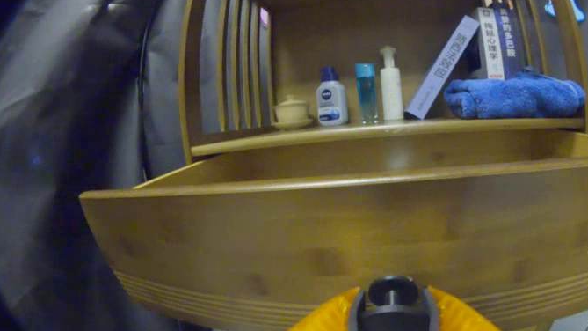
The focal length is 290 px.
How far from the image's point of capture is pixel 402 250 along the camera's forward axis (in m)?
0.146

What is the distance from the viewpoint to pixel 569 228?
10.7 centimetres

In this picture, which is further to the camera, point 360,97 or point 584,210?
point 360,97

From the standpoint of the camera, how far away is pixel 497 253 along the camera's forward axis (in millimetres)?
126

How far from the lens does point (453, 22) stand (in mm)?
559

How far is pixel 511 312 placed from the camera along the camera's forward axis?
124 mm

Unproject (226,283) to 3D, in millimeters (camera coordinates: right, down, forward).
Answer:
(-56, 95, 192)

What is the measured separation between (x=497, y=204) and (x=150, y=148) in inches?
33.13

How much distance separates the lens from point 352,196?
0.149 metres

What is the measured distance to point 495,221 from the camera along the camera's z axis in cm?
12.5

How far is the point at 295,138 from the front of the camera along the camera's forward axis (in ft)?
1.199

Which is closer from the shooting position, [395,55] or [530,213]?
[530,213]

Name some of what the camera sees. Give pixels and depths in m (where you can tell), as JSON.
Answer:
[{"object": "small cup", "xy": [291, 112], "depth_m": 0.626}, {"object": "white pump bottle", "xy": [390, 87], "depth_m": 0.592}, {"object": "countertop", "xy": [250, 136]}, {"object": "folded blue towel", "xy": [514, 96], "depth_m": 0.266}, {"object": "wooden drawer", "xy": [390, 222], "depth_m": 0.145}]

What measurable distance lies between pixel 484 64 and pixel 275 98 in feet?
1.648

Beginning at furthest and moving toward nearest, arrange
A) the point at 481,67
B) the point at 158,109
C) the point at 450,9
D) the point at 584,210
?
the point at 158,109, the point at 450,9, the point at 481,67, the point at 584,210

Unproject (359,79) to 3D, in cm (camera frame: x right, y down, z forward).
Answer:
(13.0, -21.5, 59.3)

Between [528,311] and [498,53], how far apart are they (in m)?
0.507

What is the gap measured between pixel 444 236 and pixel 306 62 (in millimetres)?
662
